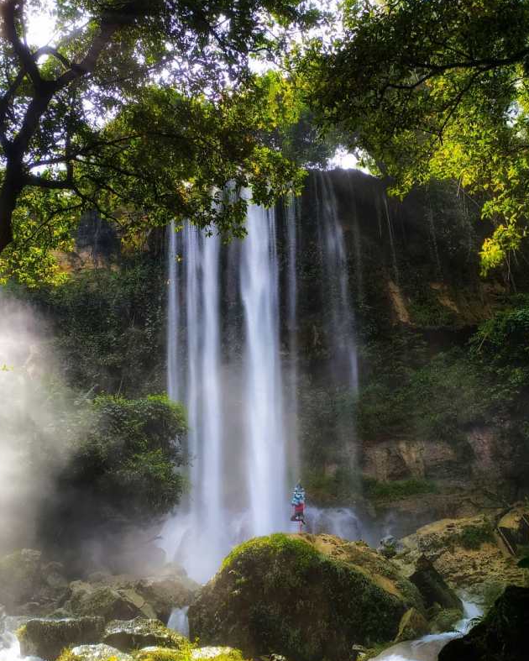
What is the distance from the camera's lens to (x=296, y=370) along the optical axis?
2487cm

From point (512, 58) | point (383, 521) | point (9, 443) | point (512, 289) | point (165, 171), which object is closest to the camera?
point (512, 58)

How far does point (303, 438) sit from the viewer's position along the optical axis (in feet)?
75.3

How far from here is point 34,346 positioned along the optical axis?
24862 mm

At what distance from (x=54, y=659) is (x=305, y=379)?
58.3ft

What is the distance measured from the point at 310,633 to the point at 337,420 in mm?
14612

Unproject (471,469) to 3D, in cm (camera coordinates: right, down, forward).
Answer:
(807, 547, 1887)

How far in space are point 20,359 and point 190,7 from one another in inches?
853

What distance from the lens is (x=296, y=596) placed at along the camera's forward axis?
8.39 metres

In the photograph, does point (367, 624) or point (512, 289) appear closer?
point (367, 624)

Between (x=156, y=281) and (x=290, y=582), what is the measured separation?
21.7 m

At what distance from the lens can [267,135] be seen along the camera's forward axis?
29.0 m

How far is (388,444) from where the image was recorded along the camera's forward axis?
20.9m

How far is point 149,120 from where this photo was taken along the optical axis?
24.5ft

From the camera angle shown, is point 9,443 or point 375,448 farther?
point 375,448

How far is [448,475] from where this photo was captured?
19.1 metres

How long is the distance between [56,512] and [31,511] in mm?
797

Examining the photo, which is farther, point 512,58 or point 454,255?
point 454,255

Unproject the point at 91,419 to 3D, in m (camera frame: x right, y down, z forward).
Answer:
(-5.84, 3.00, 15.77)

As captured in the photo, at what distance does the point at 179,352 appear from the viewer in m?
26.2

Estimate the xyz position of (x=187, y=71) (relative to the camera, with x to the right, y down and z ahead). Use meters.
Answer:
(-1.14, -3.79, 7.27)

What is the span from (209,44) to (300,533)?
29.5 ft

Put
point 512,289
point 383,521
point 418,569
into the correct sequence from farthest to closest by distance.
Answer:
point 512,289
point 383,521
point 418,569
